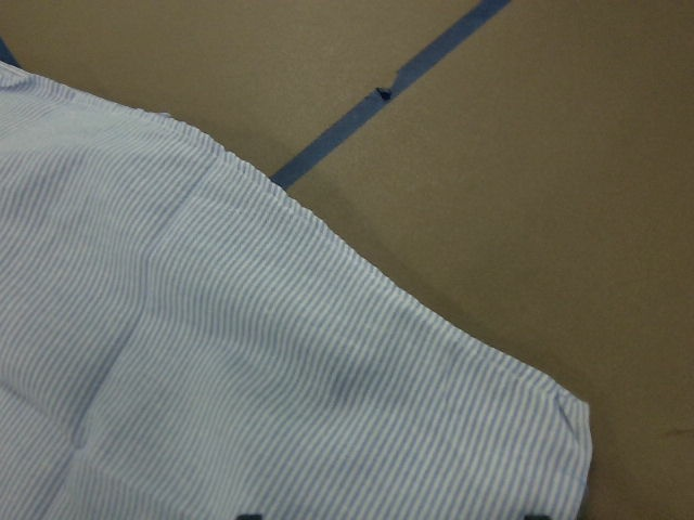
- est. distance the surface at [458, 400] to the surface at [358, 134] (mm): 115
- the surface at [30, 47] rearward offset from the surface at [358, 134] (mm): 69
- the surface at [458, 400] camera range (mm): 160
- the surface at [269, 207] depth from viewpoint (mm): 193
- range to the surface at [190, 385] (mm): 179
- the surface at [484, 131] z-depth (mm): 201
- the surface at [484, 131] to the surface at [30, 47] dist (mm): 256
